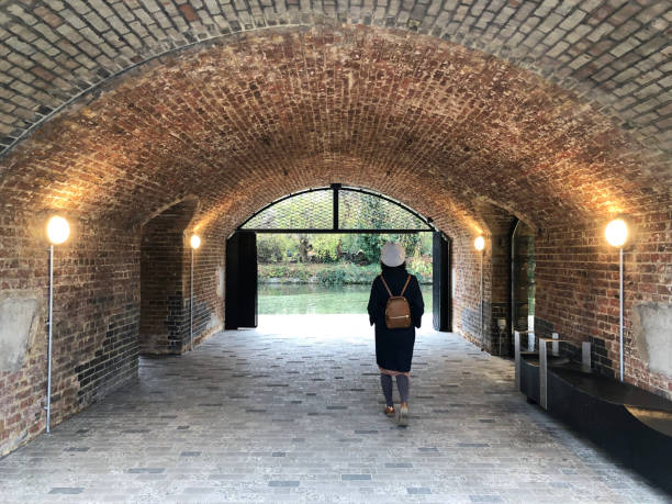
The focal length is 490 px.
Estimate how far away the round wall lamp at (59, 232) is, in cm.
535.9
